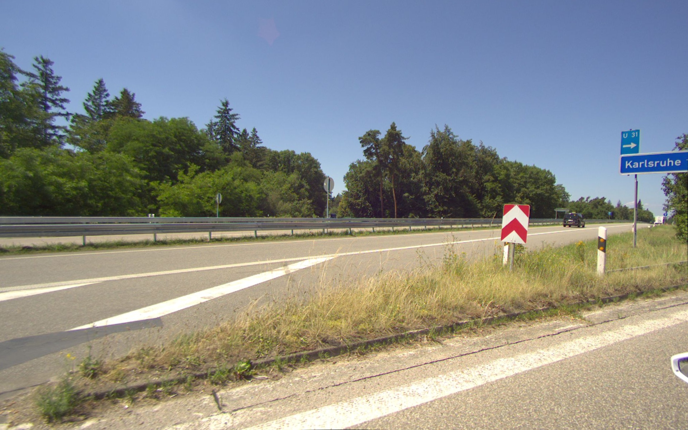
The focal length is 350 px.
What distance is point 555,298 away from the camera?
17.8 ft

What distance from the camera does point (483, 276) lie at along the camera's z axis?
5.67m

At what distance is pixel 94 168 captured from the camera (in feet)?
103

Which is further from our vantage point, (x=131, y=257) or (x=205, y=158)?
(x=205, y=158)

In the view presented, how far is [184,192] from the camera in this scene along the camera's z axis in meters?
40.7

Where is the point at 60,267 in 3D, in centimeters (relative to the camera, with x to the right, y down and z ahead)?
(-574, 95, 708)

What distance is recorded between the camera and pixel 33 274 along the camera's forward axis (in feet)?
20.5

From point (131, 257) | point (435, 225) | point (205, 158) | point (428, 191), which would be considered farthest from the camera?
point (428, 191)

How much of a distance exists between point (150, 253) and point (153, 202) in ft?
121

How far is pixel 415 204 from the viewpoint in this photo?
78.5 meters

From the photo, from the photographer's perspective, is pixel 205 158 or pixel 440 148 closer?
pixel 205 158

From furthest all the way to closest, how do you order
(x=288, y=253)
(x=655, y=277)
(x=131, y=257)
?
(x=288, y=253)
(x=131, y=257)
(x=655, y=277)

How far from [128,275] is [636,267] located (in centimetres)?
985

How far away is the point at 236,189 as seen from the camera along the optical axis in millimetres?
47813

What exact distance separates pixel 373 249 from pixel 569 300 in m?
6.42

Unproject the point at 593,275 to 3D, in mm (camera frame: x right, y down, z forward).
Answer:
(4409, 999, 6295)

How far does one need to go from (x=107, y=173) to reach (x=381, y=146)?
54289 millimetres

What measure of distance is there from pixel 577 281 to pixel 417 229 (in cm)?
1548

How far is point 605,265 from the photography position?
23.5 ft

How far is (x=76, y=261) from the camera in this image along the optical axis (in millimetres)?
7696

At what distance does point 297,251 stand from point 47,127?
49011 mm

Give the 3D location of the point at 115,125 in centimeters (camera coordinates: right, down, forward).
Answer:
(-3000, -1150, 4583)
